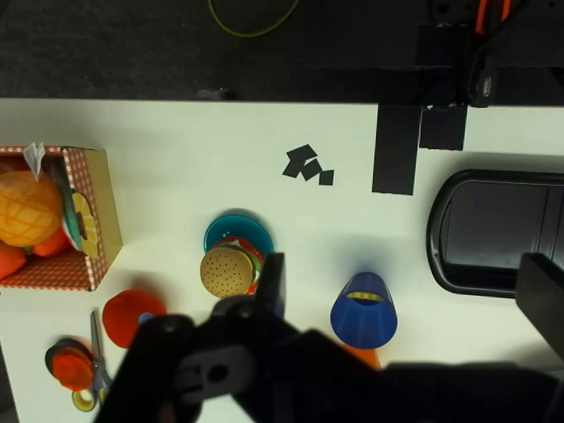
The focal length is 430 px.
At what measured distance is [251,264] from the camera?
1.839ft

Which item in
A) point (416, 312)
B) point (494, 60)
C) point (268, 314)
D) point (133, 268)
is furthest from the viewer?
point (133, 268)

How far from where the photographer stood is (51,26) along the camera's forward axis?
1.448 meters

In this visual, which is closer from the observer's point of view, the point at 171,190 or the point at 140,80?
the point at 171,190

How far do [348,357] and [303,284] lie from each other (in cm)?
51.1

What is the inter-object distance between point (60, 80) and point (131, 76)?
262 millimetres

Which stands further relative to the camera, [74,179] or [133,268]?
[133,268]

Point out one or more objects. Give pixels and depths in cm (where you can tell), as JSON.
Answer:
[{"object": "teal dish", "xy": [241, 227], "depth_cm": 58.6}, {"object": "blue cup", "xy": [365, 323], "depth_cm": 54.4}, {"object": "orange cup", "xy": [362, 355]}, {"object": "toy-filled basket", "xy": [106, 205], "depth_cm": 60.9}, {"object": "toy burger", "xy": [226, 272], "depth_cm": 54.9}, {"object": "black ribbed tray", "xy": [491, 227], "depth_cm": 50.4}]

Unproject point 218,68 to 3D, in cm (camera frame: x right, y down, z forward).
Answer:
(-19.1, -43.8, 134.0)

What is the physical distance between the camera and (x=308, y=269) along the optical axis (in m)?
0.588

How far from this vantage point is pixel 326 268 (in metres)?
0.580

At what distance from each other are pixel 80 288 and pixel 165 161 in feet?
0.641

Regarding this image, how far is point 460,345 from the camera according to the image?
56.0 cm

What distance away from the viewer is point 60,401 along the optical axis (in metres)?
0.781

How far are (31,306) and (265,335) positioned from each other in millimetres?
756

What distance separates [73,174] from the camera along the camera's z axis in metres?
0.528

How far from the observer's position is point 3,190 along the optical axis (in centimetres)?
53.8

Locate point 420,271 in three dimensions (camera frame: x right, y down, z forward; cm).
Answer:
(18.0, 7.8, 54.7)
